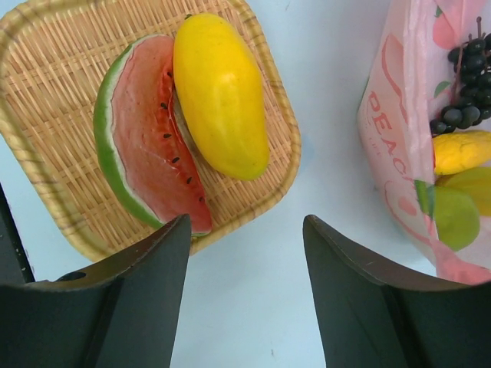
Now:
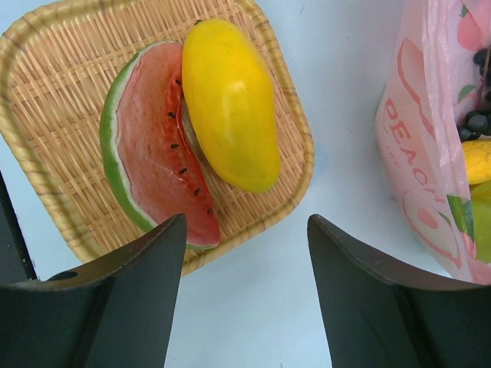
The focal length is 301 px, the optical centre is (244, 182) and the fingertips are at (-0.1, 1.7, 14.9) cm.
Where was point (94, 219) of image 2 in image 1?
[88, 208]
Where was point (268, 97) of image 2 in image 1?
[256, 89]
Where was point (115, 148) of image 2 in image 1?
[110, 136]
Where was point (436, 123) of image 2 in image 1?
[410, 113]
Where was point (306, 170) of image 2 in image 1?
[293, 160]
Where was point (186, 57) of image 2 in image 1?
[177, 49]
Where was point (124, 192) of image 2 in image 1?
[119, 178]
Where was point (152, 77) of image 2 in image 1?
[144, 69]
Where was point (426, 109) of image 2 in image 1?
[404, 101]
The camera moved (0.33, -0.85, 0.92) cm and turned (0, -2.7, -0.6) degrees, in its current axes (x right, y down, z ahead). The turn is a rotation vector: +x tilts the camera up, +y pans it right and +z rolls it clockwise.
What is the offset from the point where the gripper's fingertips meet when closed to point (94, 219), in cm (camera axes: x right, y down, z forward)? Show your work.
Same point in image 1: (88, 208)
Lens distortion: small
Without the rotation = (88, 208) rotated by (0, 2.7, 0.6) degrees = (105, 206)
Shift in y = 206 − 219 = -13 px
Pixels from centre = 206 − 182 = 24 px
Depth = (focal length × move down − pixels from centre × move ahead) / shift = (301 × (-0.85) − 24 × 0.92) / (-13) = (-255.85 − 22.08) / (-13) = -277.93 / (-13) = 21.4 cm
Right of the camera = (x − centre x) × depth / focal length = (94 − 244) × 21.4 / 301 = -10.7 cm
Down from the camera = (y − centre y) × depth / focal length = (219 − 182) × 21.4 / 301 = 2.6 cm
Offset = (right, down, depth) − fingertips = (-10.7, 2.6, 21.4) − (-0.1, 1.7, 14.9) = (-10.6, 0.9, 6.5) cm
Would the fingertips close on that exact spot? no
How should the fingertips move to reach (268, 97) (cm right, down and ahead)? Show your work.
Same point in image 1: (256, 89)
Lens distortion: small
Without the rotation = (256, 89) rotated by (0, 2.7, 0.6) degrees = (271, 89)
Shift in y = 89 − 97 = -8 px, too small to triangulate
Estimated depth ≈ 19.2 cm
Right of the camera = (x − centre x) × depth / focal length = (268 − 244) × 19.2 / 301 = 1.5 cm
Down from the camera = (y − centre y) × depth / focal length = (97 − 182) × 19.2 / 301 = -5.4 cm
Offset = (right, down, depth) − fingertips = (1.5, -5.4, 19.2) − (-0.1, 1.7, 14.9) = (1.6, -7.1, 4.3) cm
Would the fingertips close on that exact spot? no
